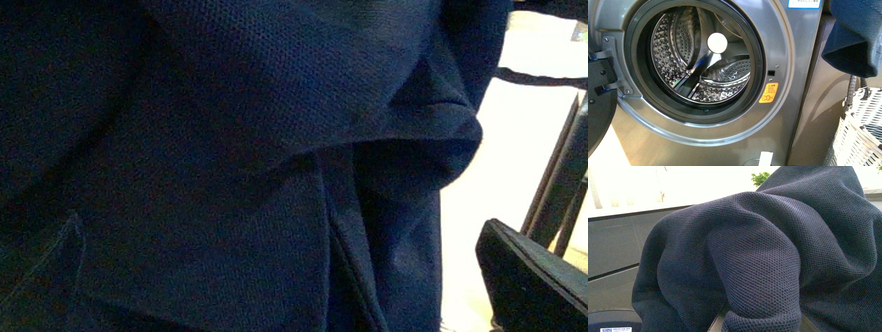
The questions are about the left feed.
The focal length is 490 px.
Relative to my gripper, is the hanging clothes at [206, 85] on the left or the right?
The hanging clothes at [206, 85]? left.
